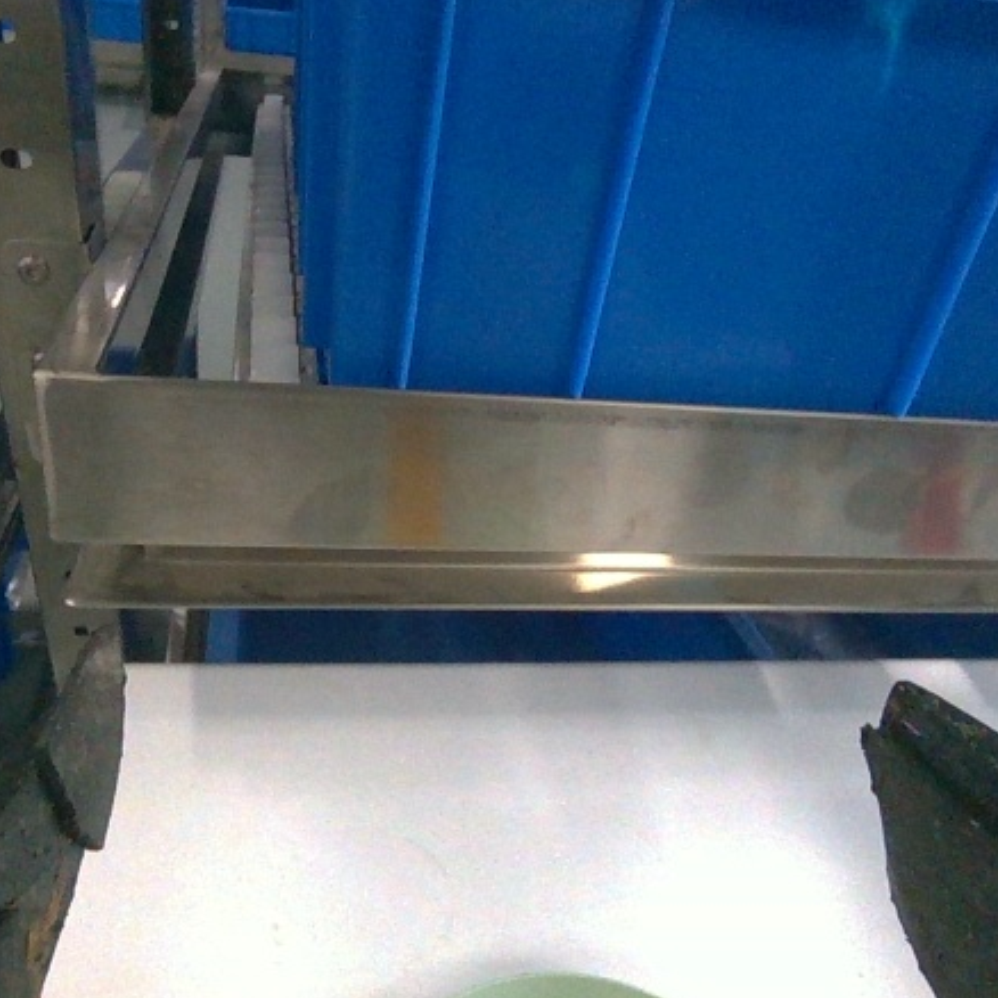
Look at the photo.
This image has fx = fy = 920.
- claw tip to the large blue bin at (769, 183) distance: 280 mm.
